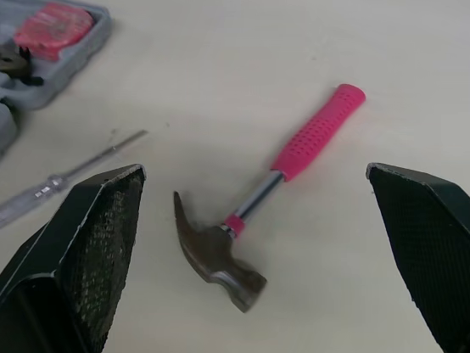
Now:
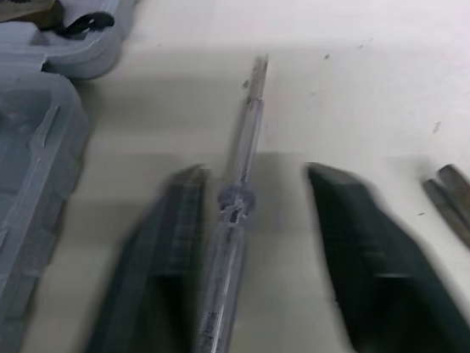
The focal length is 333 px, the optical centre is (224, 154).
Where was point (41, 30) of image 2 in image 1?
[12, 78]
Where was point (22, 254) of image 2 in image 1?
out of view
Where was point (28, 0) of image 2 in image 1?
[11, 61]
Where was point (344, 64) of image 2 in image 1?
[174, 131]
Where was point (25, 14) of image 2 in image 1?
[6, 68]
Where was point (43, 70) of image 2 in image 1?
[0, 101]
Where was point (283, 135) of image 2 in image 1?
[116, 163]
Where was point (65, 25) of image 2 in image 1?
[31, 76]
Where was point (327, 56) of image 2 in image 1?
[167, 125]
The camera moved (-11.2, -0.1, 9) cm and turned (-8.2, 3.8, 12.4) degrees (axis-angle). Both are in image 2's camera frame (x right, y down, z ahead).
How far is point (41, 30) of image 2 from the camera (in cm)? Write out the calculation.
In image 1: (12, 78)
Lens distortion: small
With the camera's turn undone = (12, 78) rotated by (8.2, -3.8, -12.4) degrees = (-47, 76)
Shift in x = -47 − 41 = -88 px
Pixels from centre = -47 − 224 = -271 px
Depth = (focal length × move right − pixels from centre × move ahead) / shift = (333 × (-11.2) − (-271) × 9) / (-88) = (-3729.6 − (-2439)) / (-88) = -1290.6 / (-88) = 14.7 cm
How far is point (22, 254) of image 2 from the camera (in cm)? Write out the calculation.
In image 1: out of view, so can't triangulate
Depth by eye ≈ 9.6 cm
